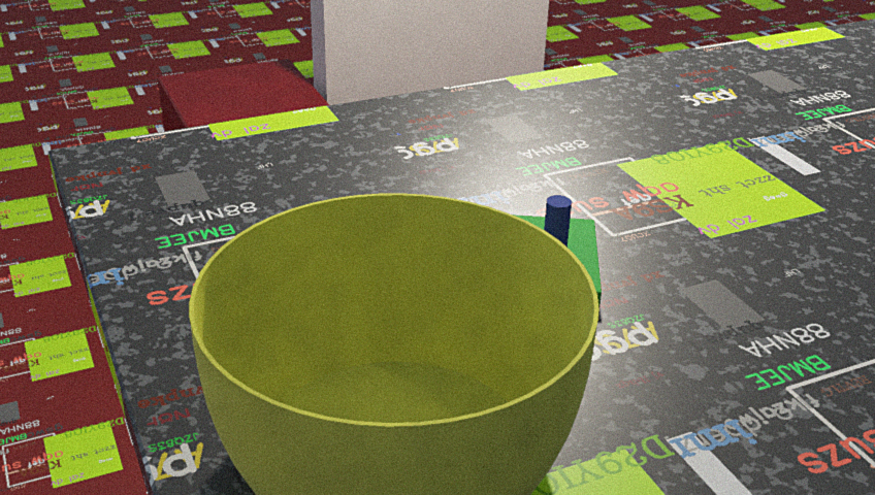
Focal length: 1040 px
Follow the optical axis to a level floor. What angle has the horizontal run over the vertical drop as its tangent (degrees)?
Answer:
58
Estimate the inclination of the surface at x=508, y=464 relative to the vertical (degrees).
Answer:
6
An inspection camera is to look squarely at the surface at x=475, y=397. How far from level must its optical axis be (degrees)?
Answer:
90
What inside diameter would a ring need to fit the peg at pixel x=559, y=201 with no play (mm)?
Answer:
15
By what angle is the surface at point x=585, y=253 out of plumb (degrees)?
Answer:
90
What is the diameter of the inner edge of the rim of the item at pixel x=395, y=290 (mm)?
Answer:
175
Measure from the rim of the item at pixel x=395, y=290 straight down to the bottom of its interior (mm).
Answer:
92
